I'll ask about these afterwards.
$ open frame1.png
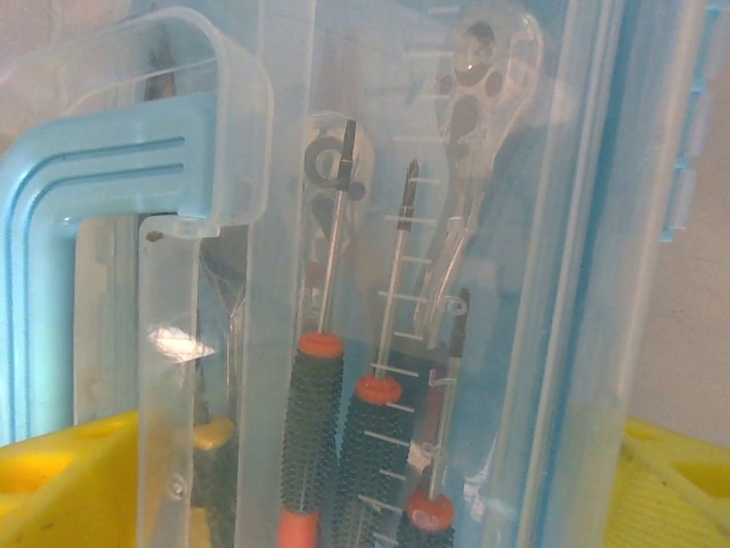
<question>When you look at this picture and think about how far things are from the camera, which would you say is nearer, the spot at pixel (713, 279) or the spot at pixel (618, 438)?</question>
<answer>the spot at pixel (618, 438)</answer>
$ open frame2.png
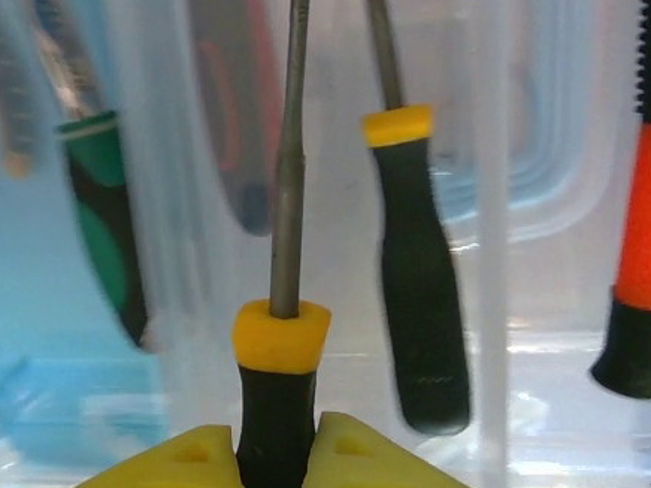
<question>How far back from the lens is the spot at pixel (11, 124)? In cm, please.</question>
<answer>approximately 22.7 cm</answer>
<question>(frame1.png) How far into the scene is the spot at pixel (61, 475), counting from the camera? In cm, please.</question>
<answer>approximately 6.5 cm</answer>
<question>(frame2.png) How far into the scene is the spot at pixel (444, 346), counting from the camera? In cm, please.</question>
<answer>approximately 10.7 cm</answer>
